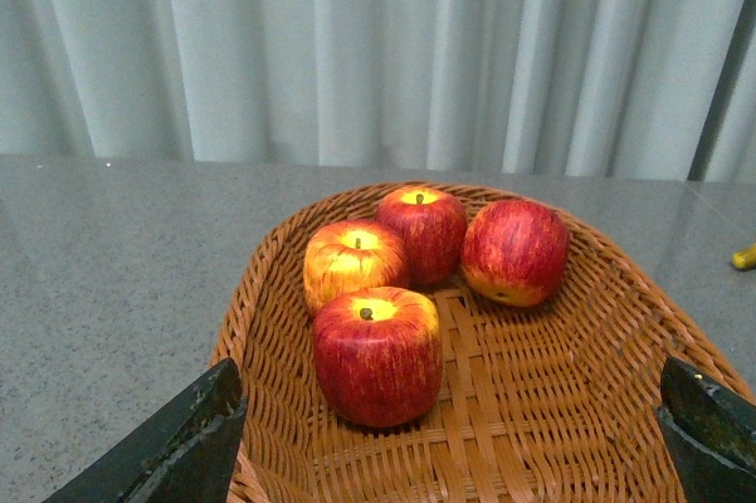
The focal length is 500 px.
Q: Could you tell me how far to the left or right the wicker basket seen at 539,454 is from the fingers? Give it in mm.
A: Right by 63 millimeters.
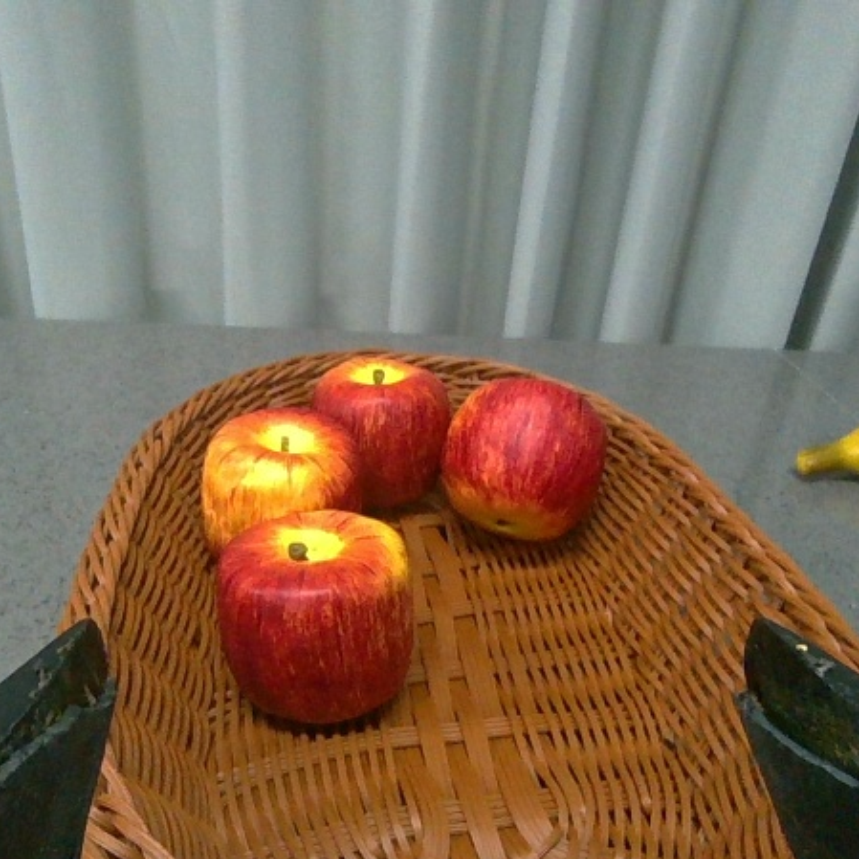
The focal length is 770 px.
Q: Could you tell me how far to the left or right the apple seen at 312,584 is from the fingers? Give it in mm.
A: Left by 18 millimeters.
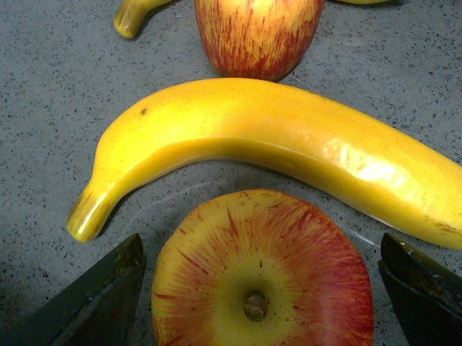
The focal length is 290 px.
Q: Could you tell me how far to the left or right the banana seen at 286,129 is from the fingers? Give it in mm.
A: Right by 15 millimeters.
